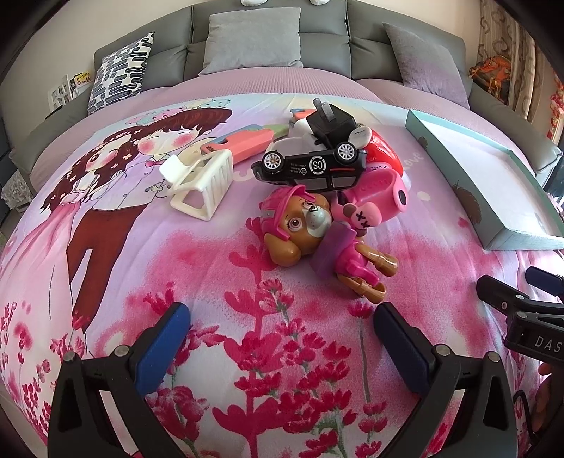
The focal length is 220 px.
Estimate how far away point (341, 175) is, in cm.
11.9
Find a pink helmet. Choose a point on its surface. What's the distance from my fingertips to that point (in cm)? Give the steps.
Where the fingertips would meet: pixel (280, 299), depth ≈ 13.1 cm
Pink helmet: pixel (273, 207), depth ≈ 10.7 cm
Ahead = object depth − fingertip depth = 10.7 − 13.1 = -2.4 cm
Right of the fingertips ≈ -0.4 cm
Down from the fingertips ≈ -5.2 cm
Distance = √(ahead² + right² + down²) = √((-2.4)² + (-0.4)² + (-5.2)²) = 5.7 cm
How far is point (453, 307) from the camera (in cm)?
9.9
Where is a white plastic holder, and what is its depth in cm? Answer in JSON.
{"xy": [212, 178], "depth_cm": 13.4}
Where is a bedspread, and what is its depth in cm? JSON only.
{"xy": [281, 367], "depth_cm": 8.7}
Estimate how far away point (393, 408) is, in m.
0.07
